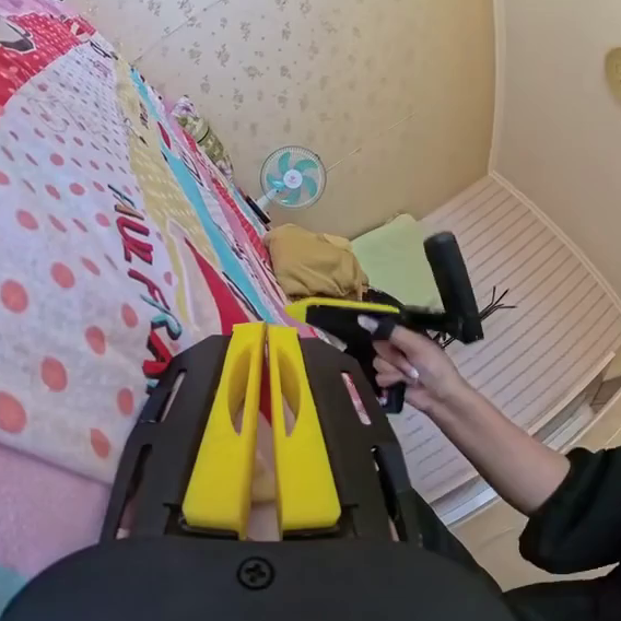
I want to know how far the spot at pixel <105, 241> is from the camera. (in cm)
13.8 centimeters
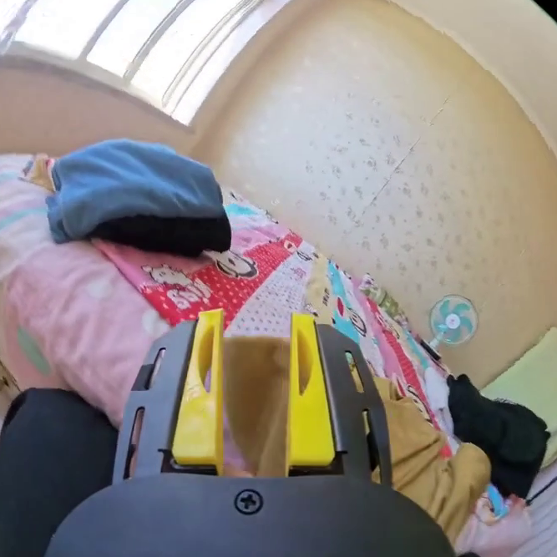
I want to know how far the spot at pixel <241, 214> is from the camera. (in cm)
141.5 centimeters
